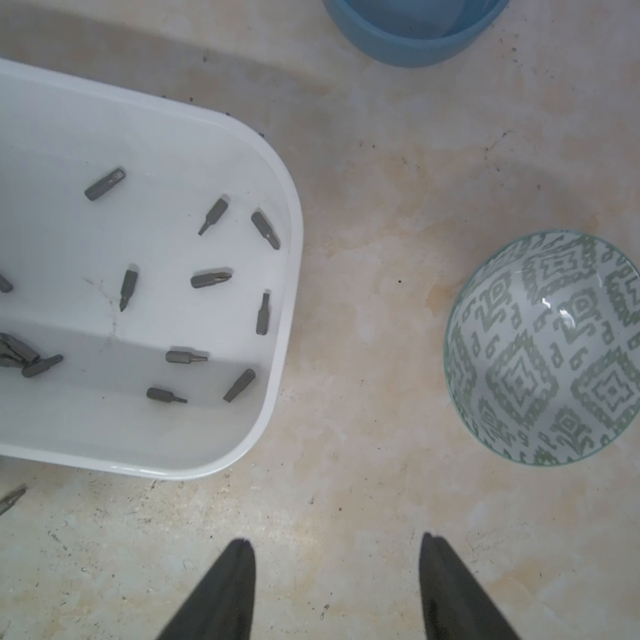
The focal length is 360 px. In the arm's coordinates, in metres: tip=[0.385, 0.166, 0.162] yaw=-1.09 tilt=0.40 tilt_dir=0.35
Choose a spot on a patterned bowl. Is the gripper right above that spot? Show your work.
Patterned bowl: pixel (553, 321)
Spot straight below the gripper: (330, 398)
Gap right in the image ≈ 0.145 m
Gap up in the image ≈ 0.049 m
Image right, in the arm's axes = (cos(yaw), sin(yaw)) = (cos(-1.09), sin(-1.09)) = (0.462, -0.887)
Image up, in the arm's axes = (-sin(yaw), cos(yaw)) = (0.887, 0.462)
Move = gap right × image right + gap up × image up = 0.145 × (0.462, -0.887) + 0.049 × (0.887, 0.462) = (0.110, -0.106) m
Target = tip + move = (0.385, 0.166) + (0.110, -0.106) = (0.495, 0.060) m
Length of the move = √(0.110² + (-0.106)²) = 0.153 m
Lined up (within 0.02 m)? 0.153 ≥ 0.02, so no
